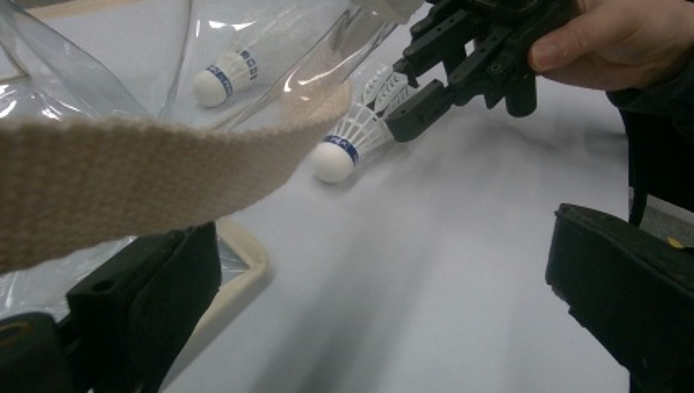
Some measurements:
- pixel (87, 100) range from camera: 246mm
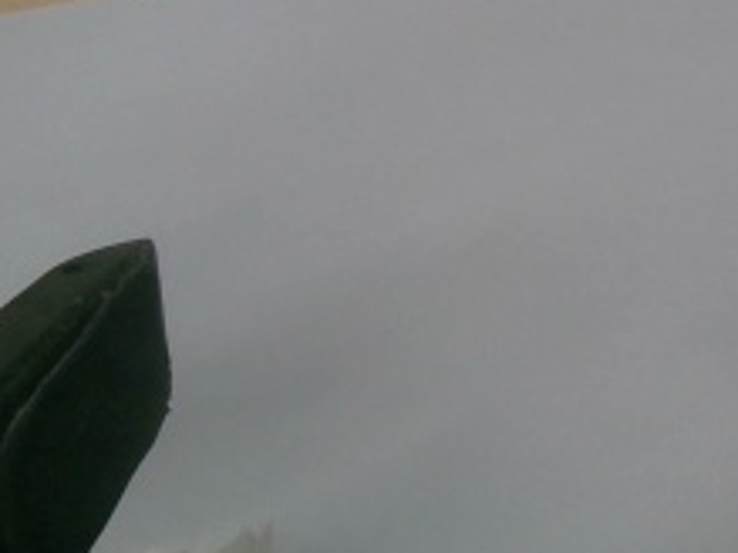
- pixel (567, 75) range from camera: 264mm
